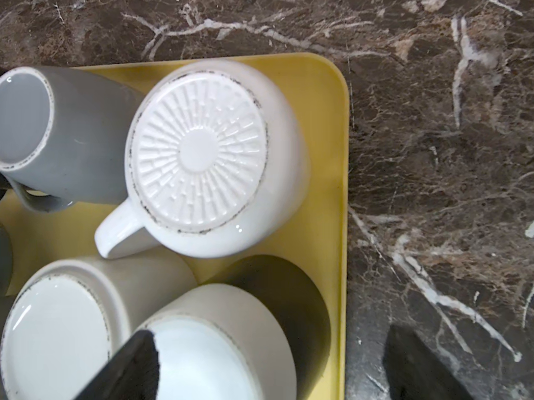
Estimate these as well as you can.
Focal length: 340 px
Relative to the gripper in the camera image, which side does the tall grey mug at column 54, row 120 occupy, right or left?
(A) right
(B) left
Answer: (B) left
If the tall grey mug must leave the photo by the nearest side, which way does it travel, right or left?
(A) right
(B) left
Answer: (B) left
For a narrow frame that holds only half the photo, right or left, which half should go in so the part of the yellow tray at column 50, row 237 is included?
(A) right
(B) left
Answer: (B) left
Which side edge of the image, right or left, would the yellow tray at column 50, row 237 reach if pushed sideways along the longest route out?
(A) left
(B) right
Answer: (B) right
